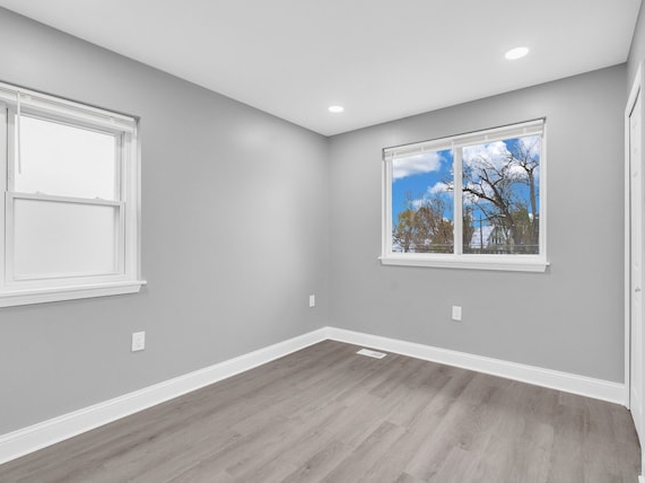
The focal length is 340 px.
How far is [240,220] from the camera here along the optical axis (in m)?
3.22

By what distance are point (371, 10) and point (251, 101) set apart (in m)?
1.57

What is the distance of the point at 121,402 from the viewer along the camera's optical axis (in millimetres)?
2399

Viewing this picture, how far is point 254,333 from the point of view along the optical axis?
131 inches

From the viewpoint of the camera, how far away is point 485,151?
3.17 m

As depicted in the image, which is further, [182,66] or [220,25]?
[182,66]

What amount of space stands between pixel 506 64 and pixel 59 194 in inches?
125

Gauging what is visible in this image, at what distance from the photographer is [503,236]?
3.05 meters

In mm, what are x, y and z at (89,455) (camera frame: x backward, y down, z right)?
(-1986, 1203, -1303)

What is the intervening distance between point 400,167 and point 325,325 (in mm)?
2062

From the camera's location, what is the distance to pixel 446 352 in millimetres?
3266

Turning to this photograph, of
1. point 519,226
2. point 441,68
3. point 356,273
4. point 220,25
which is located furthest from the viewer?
point 356,273

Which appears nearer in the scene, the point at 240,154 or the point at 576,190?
the point at 576,190

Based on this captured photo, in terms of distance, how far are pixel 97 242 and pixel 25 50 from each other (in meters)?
1.17

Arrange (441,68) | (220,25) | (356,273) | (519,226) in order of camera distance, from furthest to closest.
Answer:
(356,273) → (519,226) → (441,68) → (220,25)

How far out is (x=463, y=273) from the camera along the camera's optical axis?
3170mm

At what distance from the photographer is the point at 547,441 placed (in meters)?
1.99

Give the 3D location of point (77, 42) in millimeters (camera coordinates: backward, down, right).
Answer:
(-2228, -1256, -1539)

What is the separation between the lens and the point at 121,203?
8.15 ft

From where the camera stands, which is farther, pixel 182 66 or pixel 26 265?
pixel 182 66

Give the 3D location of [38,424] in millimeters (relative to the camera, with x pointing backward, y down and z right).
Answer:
(-2063, 1065, -1640)

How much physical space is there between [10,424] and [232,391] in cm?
130

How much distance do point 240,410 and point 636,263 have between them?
281 cm
